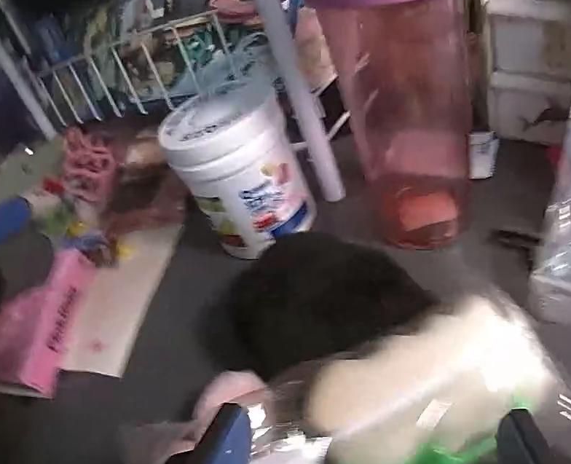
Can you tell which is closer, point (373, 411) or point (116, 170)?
point (373, 411)

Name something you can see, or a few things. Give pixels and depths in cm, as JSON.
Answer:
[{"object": "bagged sponge", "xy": [414, 392], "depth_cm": 13.7}]

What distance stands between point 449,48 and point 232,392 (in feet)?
0.567

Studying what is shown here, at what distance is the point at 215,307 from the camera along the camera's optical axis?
0.889 ft

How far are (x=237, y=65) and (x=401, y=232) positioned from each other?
0.509 ft

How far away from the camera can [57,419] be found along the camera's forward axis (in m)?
0.256

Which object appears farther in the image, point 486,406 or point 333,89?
point 333,89

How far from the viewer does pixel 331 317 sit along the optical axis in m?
0.182

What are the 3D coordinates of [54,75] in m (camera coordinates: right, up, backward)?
(-0.234, 0.160, -0.386)

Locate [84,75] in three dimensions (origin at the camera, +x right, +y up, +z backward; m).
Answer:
(-0.190, 0.148, -0.370)

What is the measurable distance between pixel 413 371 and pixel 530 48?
0.706 feet

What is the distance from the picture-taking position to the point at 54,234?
1.205 feet

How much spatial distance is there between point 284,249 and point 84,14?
326 millimetres

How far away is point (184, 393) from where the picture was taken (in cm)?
23.6

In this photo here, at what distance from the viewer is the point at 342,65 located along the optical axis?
0.186 m

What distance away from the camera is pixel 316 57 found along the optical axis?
277 mm

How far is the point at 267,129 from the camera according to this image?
0.782 ft

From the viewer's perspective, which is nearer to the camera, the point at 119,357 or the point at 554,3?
the point at 554,3
